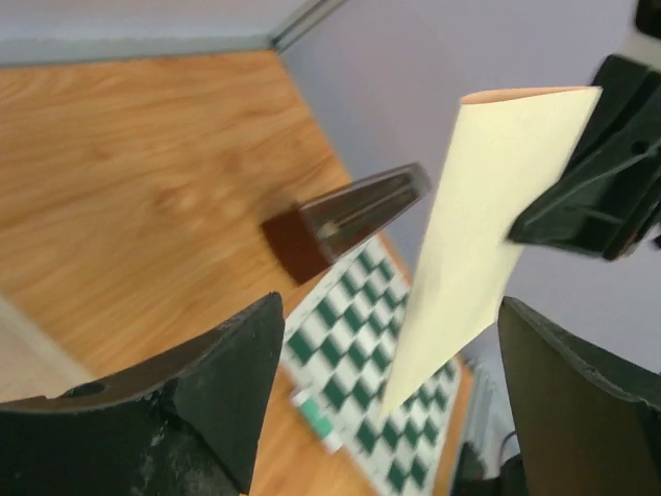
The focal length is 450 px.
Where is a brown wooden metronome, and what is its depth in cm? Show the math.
Location: (320, 229)
Endpoints: (276, 256), (425, 175)
Span in pixels = sqrt((425 - 276)**2 + (256 - 175)**2) = 170 px
Real span ~ 20.7 cm
Distance from the camera = focal length * real span / span in pixels = 450 * 20.7 / 170 = 54.8 cm
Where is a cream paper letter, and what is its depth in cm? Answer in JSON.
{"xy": [520, 125], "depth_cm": 16.4}
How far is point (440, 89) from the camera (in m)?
0.752
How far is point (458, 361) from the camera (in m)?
0.861
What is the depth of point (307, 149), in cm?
70.5
